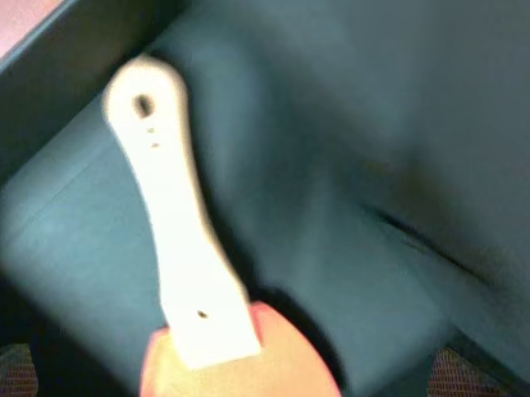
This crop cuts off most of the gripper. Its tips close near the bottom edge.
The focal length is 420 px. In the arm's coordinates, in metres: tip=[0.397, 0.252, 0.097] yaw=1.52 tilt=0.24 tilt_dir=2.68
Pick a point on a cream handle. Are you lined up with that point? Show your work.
Cream handle: at (202, 293)
Going straight down, the gripper lands at: (210, 267)
Error right in the image ≈ -0.003 m
Error up in the image ≈ -0.013 m
Image right, in the arm's axes = (cos(yaw), sin(yaw)) = (cos(1.52), sin(1.52)) = (0.051, 0.999)
Image up, in the arm's axes = (-sin(yaw), cos(yaw)) = (-0.999, 0.051)
Move = error right * image right + error up * image up = -0.003 * (0.051, 0.999) + (-0.013) * (-0.999, 0.051) = (0.013, -0.004) m
Target = tip + move = (0.397, 0.252) + (0.013, -0.004) = (0.410, 0.248) m
Length of the move = sqrt(0.013^2 + (-0.004)^2) = 0.014 m
Lined up (within 0.02 m)? 0.014 < 0.02, so yes
